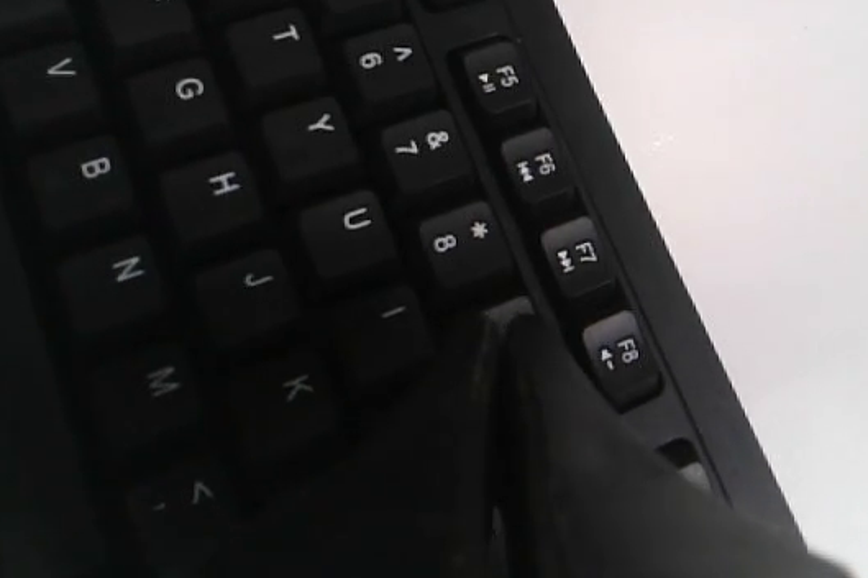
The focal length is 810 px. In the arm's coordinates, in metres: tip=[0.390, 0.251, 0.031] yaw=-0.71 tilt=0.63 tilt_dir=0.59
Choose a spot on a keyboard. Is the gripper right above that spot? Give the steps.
Keyboard: pixel (289, 128)
Spot straight below the gripper: (474, 413)
Error right in the image ≈ -0.035 m
Error up in the image ≈ 0.049 m
Image right, in the arm's axes = (cos(yaw), sin(yaw)) = (cos(-0.71), sin(-0.71)) = (0.758, -0.652)
Image up, in the arm's axes = (-sin(yaw), cos(yaw)) = (0.652, 0.758)
Move = error right × image right + error up × image up = -0.035 × (0.758, -0.652) + 0.049 × (0.652, 0.758) = (0.005, 0.060) m
New position = tip + move = (0.390, 0.251) + (0.005, 0.060) = (0.395, 0.311) m
Distance to move = √(0.005² + 0.060²) = 0.060 m
Lined up (within 0.02 m)? 0.060 ≥ 0.02, so no
